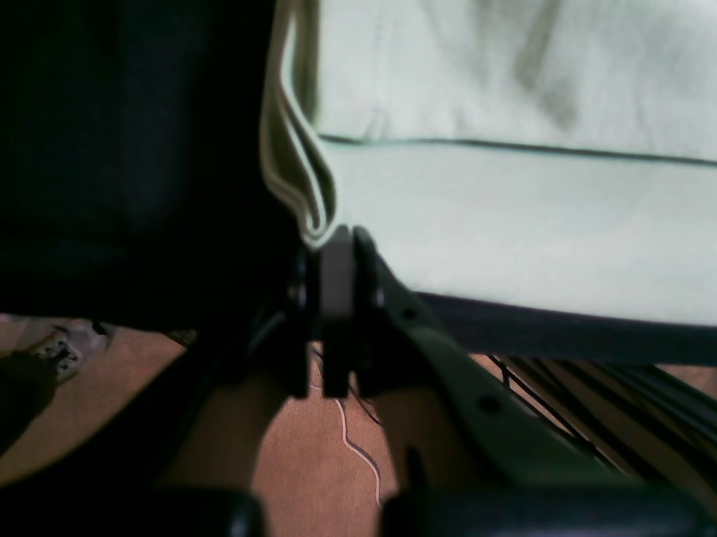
closer to viewer the surface at [43, 39] vs the surface at [127, 371]: The surface at [43, 39]
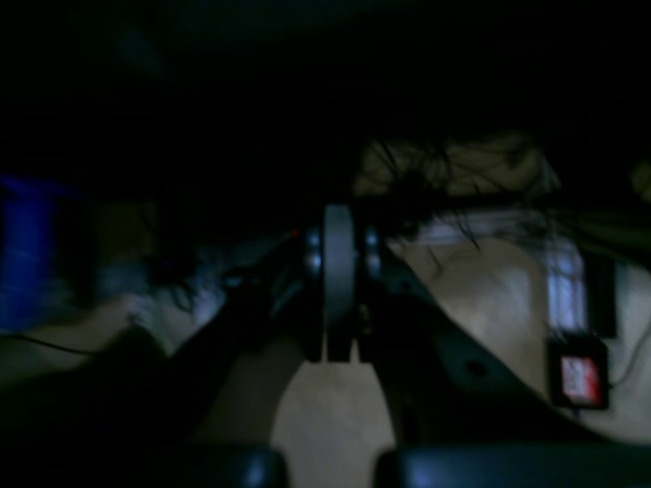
closer to viewer the surface at [599, 320] vs the surface at [540, 373]: The surface at [599, 320]
